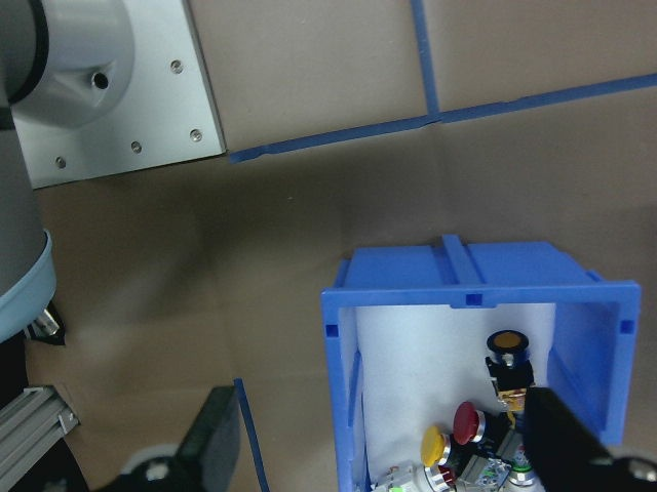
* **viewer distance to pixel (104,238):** 48.4 centimeters.
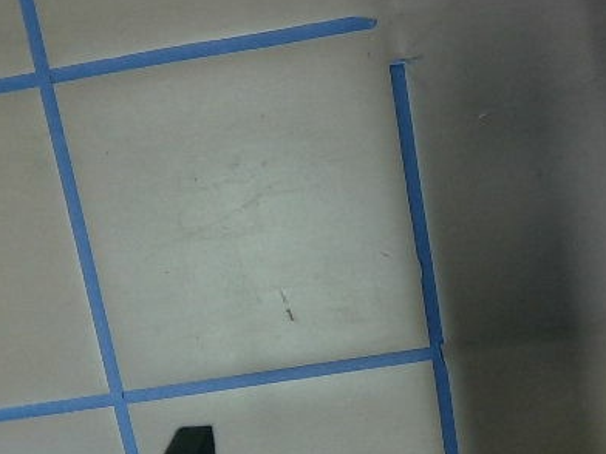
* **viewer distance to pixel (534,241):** 49.4 centimeters.
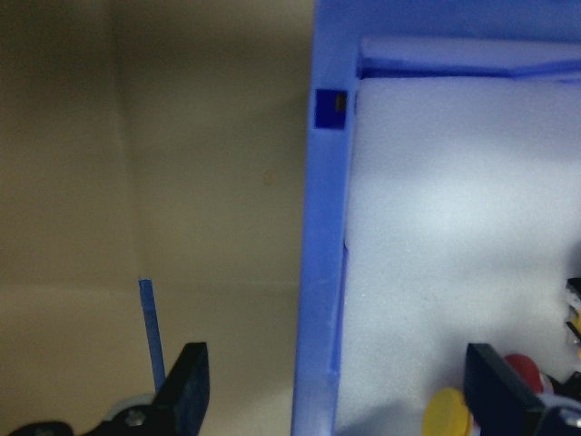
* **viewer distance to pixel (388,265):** 23.8 centimeters.
